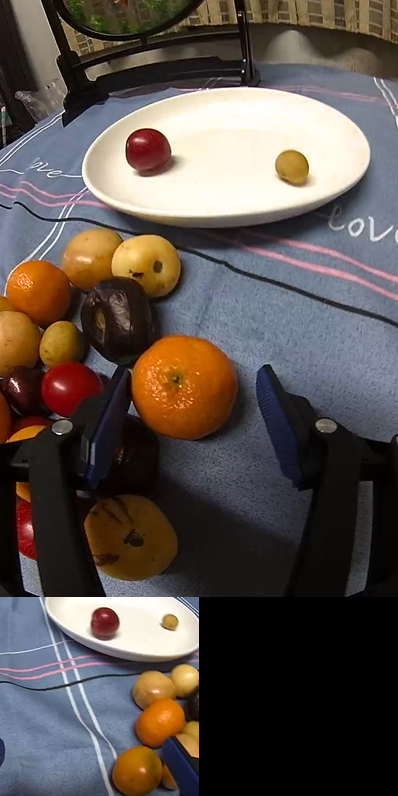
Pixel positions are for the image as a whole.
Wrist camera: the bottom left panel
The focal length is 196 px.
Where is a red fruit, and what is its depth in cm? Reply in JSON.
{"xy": [104, 623], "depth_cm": 23.7}
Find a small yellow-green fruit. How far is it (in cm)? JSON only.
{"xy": [169, 620], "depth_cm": 28.6}
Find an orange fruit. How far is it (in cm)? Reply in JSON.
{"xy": [135, 771], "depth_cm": 12.2}
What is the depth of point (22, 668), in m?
0.22
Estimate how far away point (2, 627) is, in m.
0.28
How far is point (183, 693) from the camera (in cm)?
19.4
